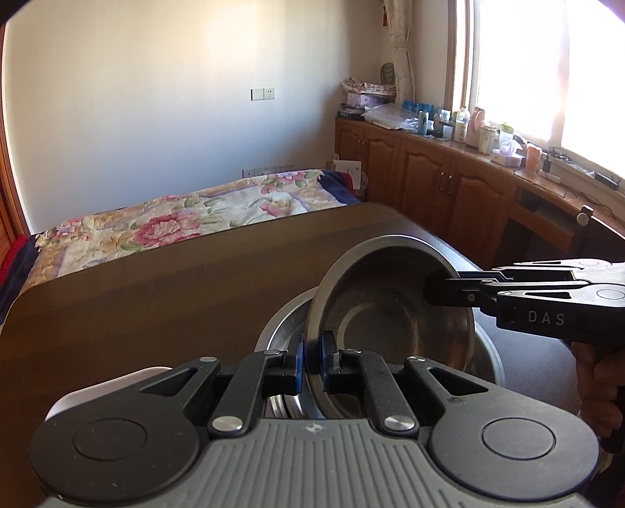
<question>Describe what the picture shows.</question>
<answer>A gripper holds a tilted steel bowl above other metal bowls on a dark brown table, with a floral-covered bed and a cluttered wooden cabinet by a window behind.</answer>
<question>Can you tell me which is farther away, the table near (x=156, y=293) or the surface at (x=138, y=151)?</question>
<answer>The surface at (x=138, y=151).</answer>
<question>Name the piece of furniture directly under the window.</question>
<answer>A wooden cabinet with a long countertop</answer>
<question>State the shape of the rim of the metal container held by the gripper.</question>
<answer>Round</answer>
